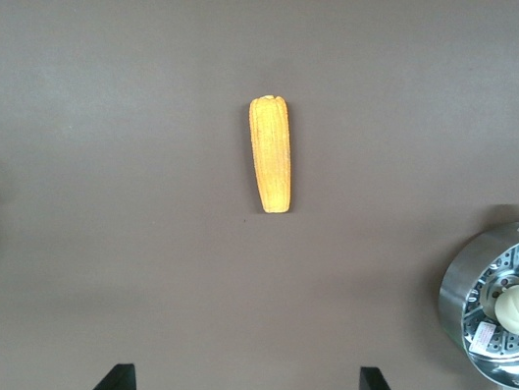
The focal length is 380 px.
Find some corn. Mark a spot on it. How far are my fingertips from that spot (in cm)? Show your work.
Where the fingertips would meet: at (251, 375), depth ≈ 16.4 cm
Corn: at (268, 110), depth ≈ 48.3 cm
Ahead = object depth - fingertip depth = 48.3 - 16.4 = 31.9 cm
Right of the fingertips ≈ 0.1 cm
Down from the fingertips ≈ -22.1 cm
Distance = sqrt(ahead^2 + right^2 + down^2) = sqrt(31.9^2 + 0.1^2 + (-22.1)^2) = 38.8 cm
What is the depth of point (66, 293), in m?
0.59
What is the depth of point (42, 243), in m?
0.57
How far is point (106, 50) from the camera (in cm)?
50.3
